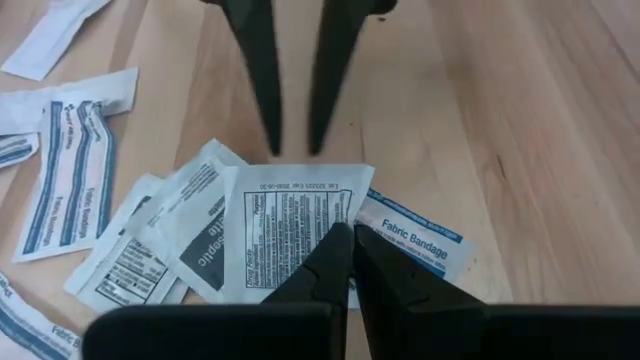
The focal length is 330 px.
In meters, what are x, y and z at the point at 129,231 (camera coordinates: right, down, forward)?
(-0.079, 0.021, 0.133)

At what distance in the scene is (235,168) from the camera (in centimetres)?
12.7

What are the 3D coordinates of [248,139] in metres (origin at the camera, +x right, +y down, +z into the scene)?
(-0.033, -0.019, 0.150)

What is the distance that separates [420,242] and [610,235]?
64mm

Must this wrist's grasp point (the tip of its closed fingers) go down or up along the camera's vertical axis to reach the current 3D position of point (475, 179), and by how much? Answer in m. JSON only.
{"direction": "up", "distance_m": 0.019}

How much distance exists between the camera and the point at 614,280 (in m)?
0.104

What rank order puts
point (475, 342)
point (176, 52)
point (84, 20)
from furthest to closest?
point (84, 20)
point (176, 52)
point (475, 342)

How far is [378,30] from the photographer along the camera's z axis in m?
0.171

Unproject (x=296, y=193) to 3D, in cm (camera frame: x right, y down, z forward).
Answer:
(-0.9, 0.5, 11.9)

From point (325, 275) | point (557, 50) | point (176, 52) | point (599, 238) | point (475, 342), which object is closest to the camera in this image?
point (475, 342)

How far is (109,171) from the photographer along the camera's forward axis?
0.499 ft

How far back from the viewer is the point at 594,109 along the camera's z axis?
0.435 feet

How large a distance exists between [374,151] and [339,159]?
0.050ft

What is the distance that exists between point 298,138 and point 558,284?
11.1 cm

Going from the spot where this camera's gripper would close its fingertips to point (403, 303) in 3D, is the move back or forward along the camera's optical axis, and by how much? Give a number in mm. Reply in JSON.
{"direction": "back", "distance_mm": 50}

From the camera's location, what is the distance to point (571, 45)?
0.489ft

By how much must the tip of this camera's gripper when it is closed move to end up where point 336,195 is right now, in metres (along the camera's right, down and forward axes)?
(-0.005, -0.013, 0.007)

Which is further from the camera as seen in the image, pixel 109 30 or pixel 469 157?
pixel 109 30

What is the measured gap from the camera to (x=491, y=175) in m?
0.126

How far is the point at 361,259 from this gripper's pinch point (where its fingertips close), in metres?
0.021

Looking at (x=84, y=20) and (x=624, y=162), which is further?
(x=84, y=20)

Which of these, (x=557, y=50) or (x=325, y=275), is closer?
(x=325, y=275)

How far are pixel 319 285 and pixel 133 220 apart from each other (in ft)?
0.347

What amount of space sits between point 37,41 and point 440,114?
25.0cm

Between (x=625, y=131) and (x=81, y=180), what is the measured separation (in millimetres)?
235

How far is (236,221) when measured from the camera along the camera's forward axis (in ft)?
0.406

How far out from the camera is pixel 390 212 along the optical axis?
12.5 cm
